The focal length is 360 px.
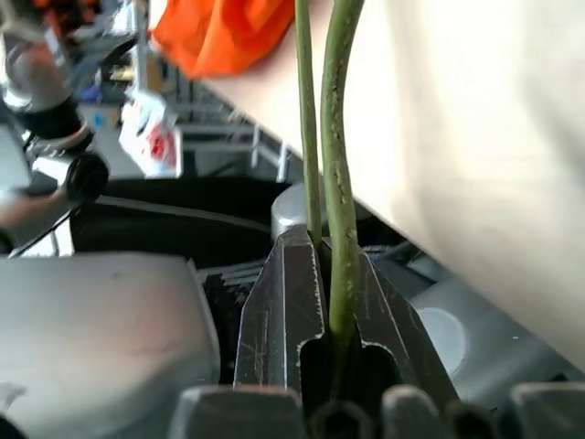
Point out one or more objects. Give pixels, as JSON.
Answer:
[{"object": "wire hanger", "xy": [339, 184]}]

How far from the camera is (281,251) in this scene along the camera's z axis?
3.02 inches

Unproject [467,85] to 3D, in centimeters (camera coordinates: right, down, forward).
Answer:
(5.3, -3.9, 10.5)

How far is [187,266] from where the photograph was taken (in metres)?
0.337

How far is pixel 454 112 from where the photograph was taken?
110 millimetres

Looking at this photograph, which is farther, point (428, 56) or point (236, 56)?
point (236, 56)

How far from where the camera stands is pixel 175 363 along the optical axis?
25.5cm

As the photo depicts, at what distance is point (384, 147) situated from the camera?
139mm

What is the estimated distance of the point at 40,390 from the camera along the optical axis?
0.220 meters

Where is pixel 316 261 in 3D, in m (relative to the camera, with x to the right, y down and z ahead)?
(0.006, 0.009, 0.073)

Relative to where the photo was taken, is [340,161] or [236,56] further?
[236,56]

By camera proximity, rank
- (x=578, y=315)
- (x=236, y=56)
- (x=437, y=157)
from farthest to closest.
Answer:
(x=236, y=56) → (x=437, y=157) → (x=578, y=315)

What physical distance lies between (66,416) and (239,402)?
0.236 meters

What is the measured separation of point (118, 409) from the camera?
0.757 feet

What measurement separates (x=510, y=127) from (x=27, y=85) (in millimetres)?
422

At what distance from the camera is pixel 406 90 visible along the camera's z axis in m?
0.126

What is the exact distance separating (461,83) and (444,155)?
0.021 m

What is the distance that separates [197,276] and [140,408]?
0.118 m
